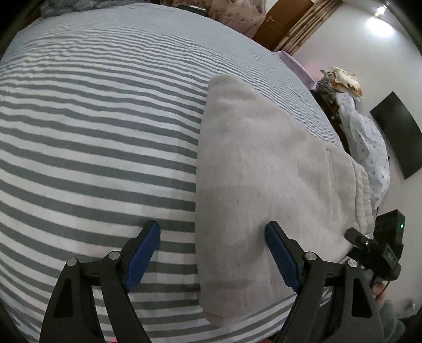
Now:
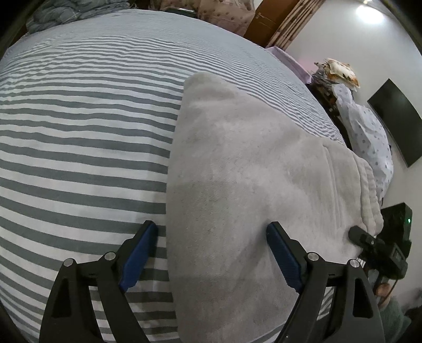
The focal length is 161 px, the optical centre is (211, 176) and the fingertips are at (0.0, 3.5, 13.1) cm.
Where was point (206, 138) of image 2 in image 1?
[231, 131]
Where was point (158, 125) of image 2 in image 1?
[184, 115]
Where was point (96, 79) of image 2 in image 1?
[124, 67]
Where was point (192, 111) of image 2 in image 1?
[219, 106]
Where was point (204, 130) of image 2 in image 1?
[229, 124]
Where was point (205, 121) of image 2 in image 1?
[230, 116]
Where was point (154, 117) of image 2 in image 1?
[180, 108]
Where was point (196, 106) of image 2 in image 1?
[223, 103]
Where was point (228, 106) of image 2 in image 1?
[250, 105]
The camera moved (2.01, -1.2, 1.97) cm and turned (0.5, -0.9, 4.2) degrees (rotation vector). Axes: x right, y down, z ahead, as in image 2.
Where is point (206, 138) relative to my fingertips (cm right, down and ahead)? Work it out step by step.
Match in image 1: (231, 131)
Lens distortion: small
With the camera's turn undone = (231, 131) rotated by (-0.5, 0.9, -4.2) degrees = (230, 131)
Parallax in x = 230 - 206 = 24 px
Pixels from centre = 230 - 211 = 19 px
Depth = (focal length * move right - pixels from centre * move ahead) / parallax = (161 * 2.01 - 19 * 1.97) / 24 = (323.61 - 37.43) / 24 = 286.18 / 24 = 11.9 cm
Right of the camera = (x - centre x) * depth / focal length = (206 - 211) * 11.9 / 161 = -0.4 cm
Down from the camera = (y - centre y) * depth / focal length = (138 - 176) * 11.9 / 161 = -2.8 cm
Offset = (right, down, depth) - fingertips = (-0.4, -2.8, 11.9) - (0.0, 3.5, 13.1) = (-0.4, -6.3, -1.2) cm
Would the fingertips close on that exact spot? no
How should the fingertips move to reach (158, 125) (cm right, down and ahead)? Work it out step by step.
Match in image 1: (184, 115)
Lens distortion: too large to triangulate
Depth by eye ~ 13.9 cm
Right of the camera ~ -4.9 cm
Down from the camera ~ -4.8 cm
Offset = (right, down, depth) - fingertips = (-4.9, -4.8, 13.9) - (0.0, 3.5, 13.1) = (-4.9, -8.3, 0.8) cm
Would the fingertips close on that exact spot? no
